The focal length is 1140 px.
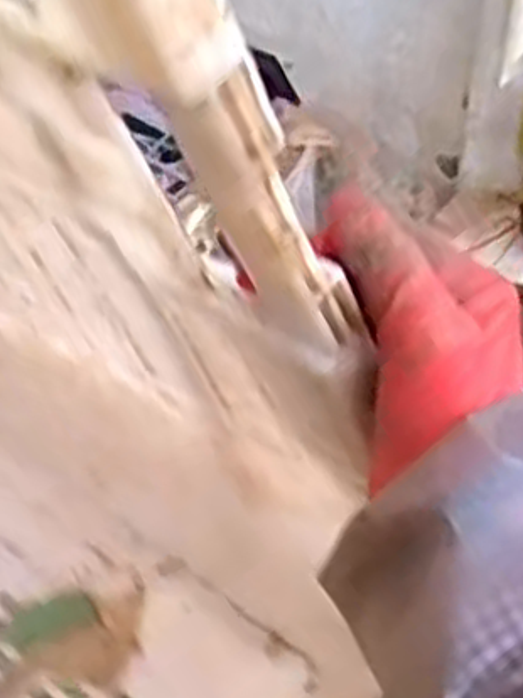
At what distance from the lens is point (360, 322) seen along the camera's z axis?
37.3 cm

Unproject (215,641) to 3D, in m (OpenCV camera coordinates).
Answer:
(-0.021, 0.130, 0.501)

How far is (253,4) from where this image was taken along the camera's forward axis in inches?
86.33

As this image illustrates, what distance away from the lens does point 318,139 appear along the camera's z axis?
191.7 cm

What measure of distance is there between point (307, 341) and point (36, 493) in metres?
0.26

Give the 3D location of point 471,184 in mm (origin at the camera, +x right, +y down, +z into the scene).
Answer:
(351, -272, 1910)

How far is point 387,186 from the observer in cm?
177.9

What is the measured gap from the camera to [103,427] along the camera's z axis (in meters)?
0.60

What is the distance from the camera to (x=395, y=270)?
35.8cm

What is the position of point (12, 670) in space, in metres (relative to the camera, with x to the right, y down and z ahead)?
(-0.117, 0.152, 0.544)

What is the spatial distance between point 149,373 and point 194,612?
11.1 centimetres

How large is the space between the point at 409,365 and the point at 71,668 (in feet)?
0.86

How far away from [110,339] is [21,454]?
0.12 meters

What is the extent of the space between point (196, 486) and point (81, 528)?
6.1 centimetres

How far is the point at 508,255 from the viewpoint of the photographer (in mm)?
1641

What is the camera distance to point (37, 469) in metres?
0.60

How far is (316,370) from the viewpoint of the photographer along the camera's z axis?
38.3cm
